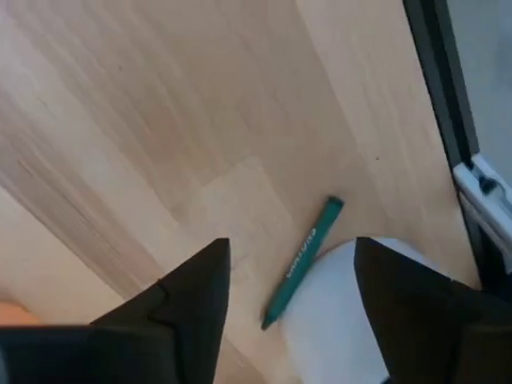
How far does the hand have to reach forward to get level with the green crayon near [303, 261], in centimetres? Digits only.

6.8

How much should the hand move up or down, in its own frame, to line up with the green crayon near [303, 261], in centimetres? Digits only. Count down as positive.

4.3

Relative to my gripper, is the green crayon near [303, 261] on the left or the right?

right

